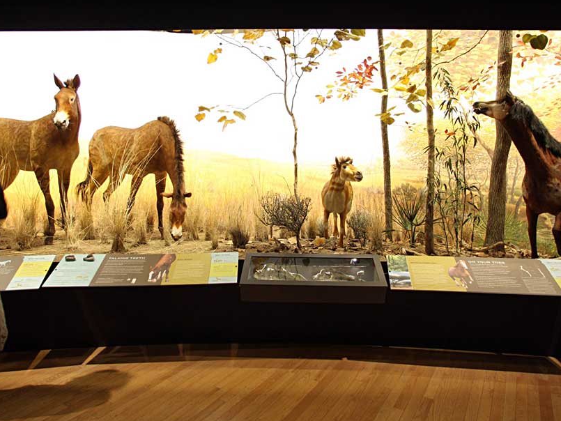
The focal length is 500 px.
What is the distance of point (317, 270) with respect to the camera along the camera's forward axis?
12.5 ft

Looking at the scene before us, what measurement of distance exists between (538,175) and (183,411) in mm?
3232

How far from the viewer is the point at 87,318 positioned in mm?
4013

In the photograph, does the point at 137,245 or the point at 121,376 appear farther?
the point at 137,245

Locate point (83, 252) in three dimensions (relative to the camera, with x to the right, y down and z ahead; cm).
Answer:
(-164, 35, 419)

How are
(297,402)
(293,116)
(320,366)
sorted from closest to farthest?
(297,402), (320,366), (293,116)

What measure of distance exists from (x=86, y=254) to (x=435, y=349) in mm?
2966

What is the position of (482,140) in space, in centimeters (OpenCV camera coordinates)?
(168, -58, 415)

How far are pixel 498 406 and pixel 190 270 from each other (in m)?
2.31

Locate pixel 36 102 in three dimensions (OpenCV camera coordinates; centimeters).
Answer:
(-208, -92, 429)

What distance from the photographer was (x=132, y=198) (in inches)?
170

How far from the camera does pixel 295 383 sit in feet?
11.1

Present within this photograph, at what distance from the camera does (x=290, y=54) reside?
4345mm

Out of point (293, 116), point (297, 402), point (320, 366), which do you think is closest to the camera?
point (297, 402)

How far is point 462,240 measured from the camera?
13.8 feet

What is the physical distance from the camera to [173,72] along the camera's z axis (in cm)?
437

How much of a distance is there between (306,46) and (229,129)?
38.4 inches

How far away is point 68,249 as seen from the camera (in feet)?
13.8

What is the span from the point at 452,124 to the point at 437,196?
0.62 meters

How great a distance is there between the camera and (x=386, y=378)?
3.46 meters

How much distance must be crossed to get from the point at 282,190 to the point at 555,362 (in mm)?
2521
